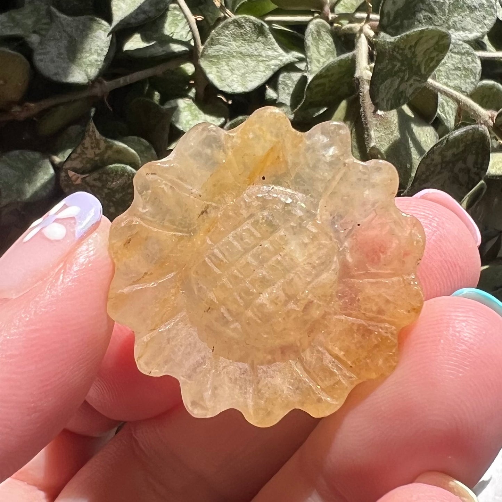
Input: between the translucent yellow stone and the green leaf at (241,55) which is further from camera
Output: the green leaf
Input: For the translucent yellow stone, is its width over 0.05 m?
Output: no
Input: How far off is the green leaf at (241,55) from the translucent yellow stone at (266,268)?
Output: approximately 0.04 m
